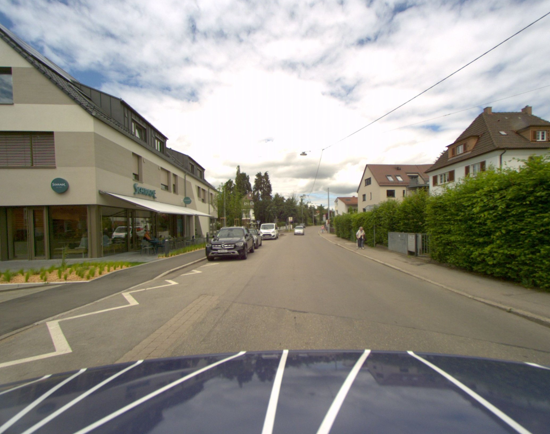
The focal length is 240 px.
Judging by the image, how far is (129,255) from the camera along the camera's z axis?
14416 mm

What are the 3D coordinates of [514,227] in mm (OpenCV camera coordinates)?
(5785, 256, 5548)

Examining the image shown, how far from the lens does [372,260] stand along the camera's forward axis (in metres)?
11.9

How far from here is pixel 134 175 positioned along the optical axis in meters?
16.1

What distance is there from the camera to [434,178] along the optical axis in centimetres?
2855

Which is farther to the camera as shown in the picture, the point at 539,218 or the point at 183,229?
the point at 183,229

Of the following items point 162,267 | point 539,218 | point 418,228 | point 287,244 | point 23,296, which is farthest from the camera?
point 287,244

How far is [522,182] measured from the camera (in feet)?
18.2

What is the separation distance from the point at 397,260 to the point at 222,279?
847 centimetres

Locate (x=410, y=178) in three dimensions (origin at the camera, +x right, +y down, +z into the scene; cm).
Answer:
(2455, -680, 4309)

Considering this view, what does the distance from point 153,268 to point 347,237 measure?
64.1 feet

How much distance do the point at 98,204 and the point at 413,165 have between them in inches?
1979

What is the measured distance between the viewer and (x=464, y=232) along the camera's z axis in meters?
7.33

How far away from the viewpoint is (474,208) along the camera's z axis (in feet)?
22.8

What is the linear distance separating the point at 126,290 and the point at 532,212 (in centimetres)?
1056

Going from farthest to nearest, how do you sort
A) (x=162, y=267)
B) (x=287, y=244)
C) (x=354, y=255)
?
1. (x=287, y=244)
2. (x=354, y=255)
3. (x=162, y=267)

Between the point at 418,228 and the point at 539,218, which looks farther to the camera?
the point at 418,228

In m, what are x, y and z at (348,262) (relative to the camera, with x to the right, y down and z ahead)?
(3.65, 2.25, 11.69)

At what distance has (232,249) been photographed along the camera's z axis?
11.1 metres

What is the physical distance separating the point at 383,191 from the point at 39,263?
4239 cm

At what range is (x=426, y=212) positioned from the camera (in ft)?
32.5

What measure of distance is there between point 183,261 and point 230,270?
366 centimetres
